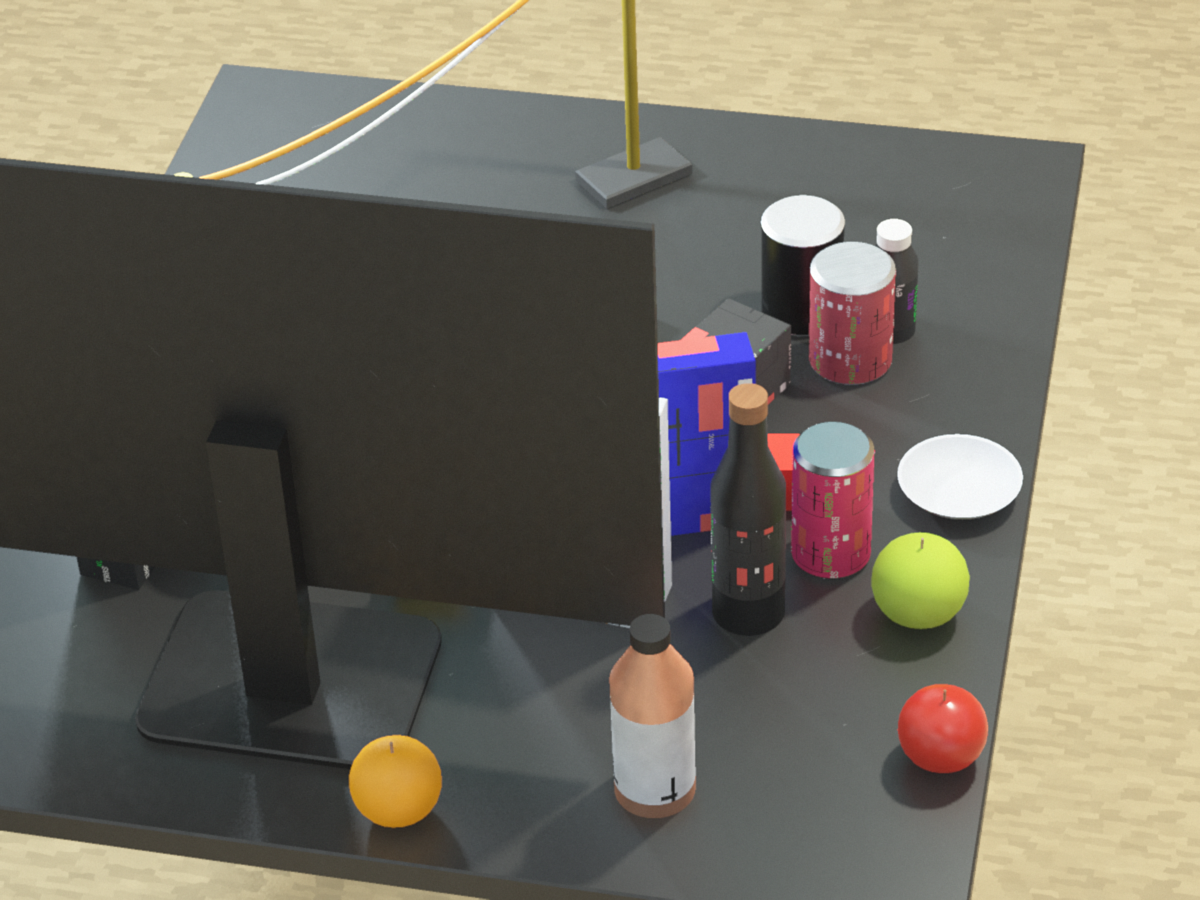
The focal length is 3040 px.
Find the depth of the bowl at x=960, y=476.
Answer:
8.6 feet
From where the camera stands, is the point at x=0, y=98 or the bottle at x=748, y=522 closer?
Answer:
The bottle at x=748, y=522
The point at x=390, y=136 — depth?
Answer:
9.9 feet
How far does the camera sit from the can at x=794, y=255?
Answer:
8.9 feet
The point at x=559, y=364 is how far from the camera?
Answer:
7.1 feet
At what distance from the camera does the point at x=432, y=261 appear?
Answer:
7.0 feet
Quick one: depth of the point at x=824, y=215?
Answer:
8.9 feet
